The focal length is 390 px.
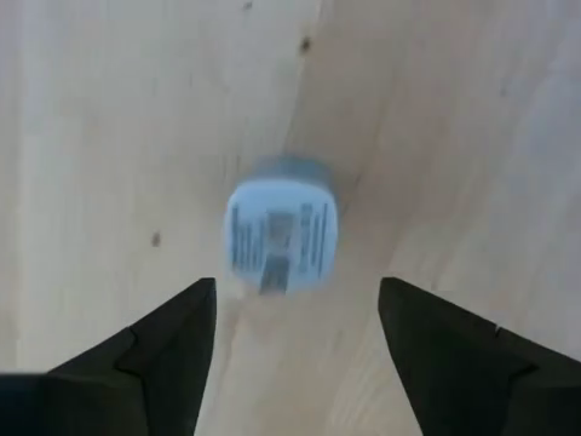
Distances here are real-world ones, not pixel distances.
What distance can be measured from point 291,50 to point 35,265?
125 mm

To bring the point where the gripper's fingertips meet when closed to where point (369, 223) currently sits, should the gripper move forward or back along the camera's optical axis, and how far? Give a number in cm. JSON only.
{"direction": "forward", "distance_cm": 2.0}

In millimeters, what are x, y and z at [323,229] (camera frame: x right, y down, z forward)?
(8, 3, 98)

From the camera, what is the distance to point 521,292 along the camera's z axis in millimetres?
135

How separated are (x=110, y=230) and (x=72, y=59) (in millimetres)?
58

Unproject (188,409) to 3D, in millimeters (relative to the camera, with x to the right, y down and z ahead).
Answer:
(-21, 39, 78)

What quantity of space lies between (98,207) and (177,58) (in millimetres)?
59

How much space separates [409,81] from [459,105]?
0.052ft

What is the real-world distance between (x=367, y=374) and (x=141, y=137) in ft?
0.394

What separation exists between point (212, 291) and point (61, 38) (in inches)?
3.59

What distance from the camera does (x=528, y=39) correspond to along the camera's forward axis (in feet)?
0.356

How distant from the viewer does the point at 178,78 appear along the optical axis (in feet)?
0.385

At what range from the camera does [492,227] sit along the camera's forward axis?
128 millimetres

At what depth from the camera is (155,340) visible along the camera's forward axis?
0.219ft

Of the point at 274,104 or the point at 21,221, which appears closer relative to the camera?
the point at 274,104

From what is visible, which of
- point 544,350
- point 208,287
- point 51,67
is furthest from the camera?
point 51,67

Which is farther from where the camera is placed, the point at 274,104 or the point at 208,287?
the point at 274,104

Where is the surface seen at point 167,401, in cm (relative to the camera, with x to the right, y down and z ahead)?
(-2.2, 3.2, 6.7)

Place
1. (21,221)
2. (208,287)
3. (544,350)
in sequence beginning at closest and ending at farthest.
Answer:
1. (544,350)
2. (208,287)
3. (21,221)

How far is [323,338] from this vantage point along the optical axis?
0.148m

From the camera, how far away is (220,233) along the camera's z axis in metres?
0.135

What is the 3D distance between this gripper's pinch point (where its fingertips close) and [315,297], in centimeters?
3.4

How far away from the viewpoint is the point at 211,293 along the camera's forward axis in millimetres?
95

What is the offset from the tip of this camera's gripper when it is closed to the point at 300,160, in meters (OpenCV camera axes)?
(0.002, -0.038, 0.014)

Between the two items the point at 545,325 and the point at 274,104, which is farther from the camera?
the point at 545,325

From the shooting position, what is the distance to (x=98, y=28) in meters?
0.113

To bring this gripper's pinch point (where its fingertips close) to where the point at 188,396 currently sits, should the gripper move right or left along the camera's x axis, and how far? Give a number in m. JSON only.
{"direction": "left", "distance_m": 0.022}
